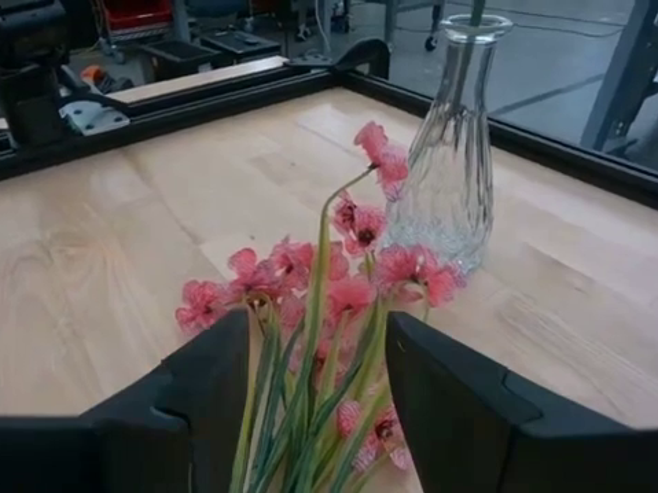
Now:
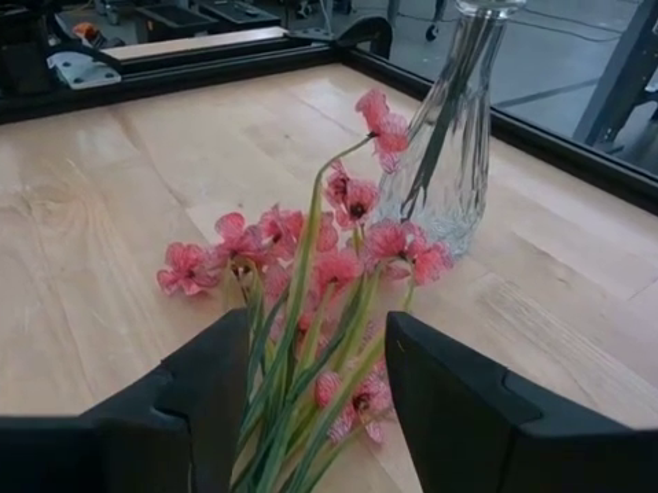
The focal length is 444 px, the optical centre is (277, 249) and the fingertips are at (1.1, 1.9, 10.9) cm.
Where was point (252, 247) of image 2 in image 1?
[265, 281]
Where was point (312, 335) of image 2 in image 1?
[330, 364]
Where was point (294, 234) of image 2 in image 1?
[306, 264]
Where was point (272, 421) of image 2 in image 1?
[296, 454]
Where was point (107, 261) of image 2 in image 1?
[127, 302]
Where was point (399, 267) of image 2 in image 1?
[411, 289]
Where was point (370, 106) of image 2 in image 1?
[368, 139]
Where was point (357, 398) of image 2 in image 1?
[380, 426]
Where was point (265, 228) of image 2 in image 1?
[277, 260]
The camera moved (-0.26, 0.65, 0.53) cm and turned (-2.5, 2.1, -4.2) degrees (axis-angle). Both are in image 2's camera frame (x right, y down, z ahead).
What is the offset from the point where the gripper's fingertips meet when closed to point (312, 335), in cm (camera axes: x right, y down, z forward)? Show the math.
In image 1: (330, 364)
Lens distortion: small
Corrected for the turn = (330, 364) rotated by (2.5, -2.1, 4.2) degrees = (305, 346)
Shift in y = 346 - 335 = 11 px
Pixels from centre = 346 - 249 = 97 px
Depth = (focal length * move down - pixels from centre * move ahead) / shift = (444 * 0.65 - 97 * 0.53) / 11 = (288.6 - 51.41) / 11 = 237.19 / 11 = 21.6 cm
Right of the camera = (x - centre x) * depth / focal length = (312 - 277) * 21.6 / 444 = 1.7 cm
Down from the camera = (y - centre y) * depth / focal length = (335 - 249) * 21.6 / 444 = 4.2 cm
From the fingertips = (right, down, depth) - fingertips = (1.7, 4.2, 21.6) - (1.1, 1.9, 10.9) = (0.6, 2.3, 10.7) cm
Between the fingers? no
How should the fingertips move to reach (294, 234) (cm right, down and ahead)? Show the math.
In image 1: (306, 264)
Lens distortion: small
Corrected for the turn = (306, 264) rotated by (2.5, -2.1, 4.2) degrees = (289, 246)
Shift in y = 246 - 234 = 12 px
Pixels from centre = 246 - 249 = -3 px
Depth = (focal length * move down - pixels from centre * move ahead) / shift = (444 * 0.65 - (-3) * 0.53) / 12 = (288.6 - (-1.59)) / 12 = 290.19 / 12 = 24.2 cm
Right of the camera = (x - centre x) * depth / focal length = (294 - 277) * 24.2 / 444 = 0.9 cm
Down from the camera = (y - centre y) * depth / focal length = (234 - 249) * 24.2 / 444 = -0.8 cm
From the fingertips = (right, down, depth) - fingertips = (0.9, -0.8, 24.2) - (1.1, 1.9, 10.9) = (-0.2, -2.7, 13.3) cm
Between the fingers? no
